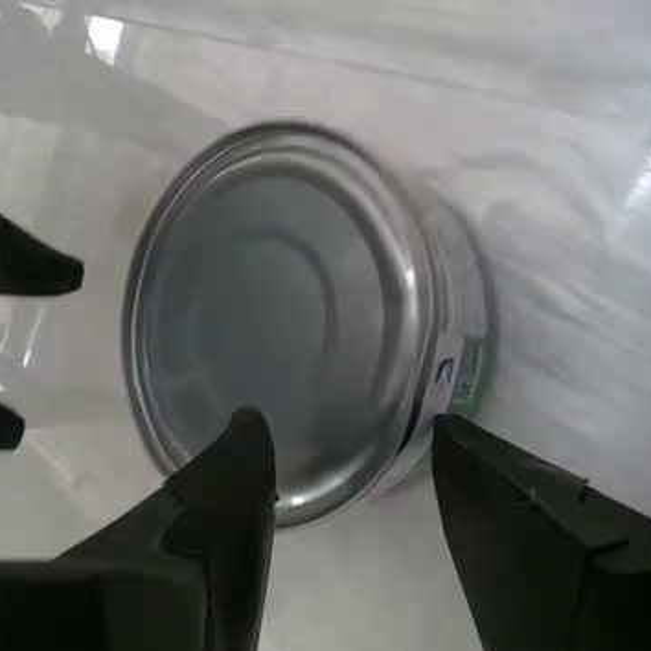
which direction should the robot hand go, and how much, to face the tin located at (273, 315) straight on
left 1.5cm, up 1.8cm
The tin located at (273, 315) — how far ahead of the fingertips along the approach axis?
about 1.4cm
